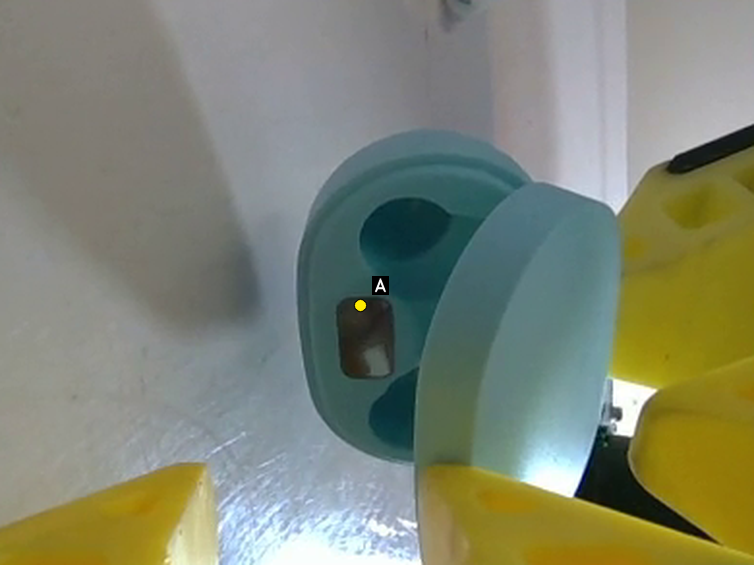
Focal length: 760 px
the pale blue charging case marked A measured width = 1.8 in.
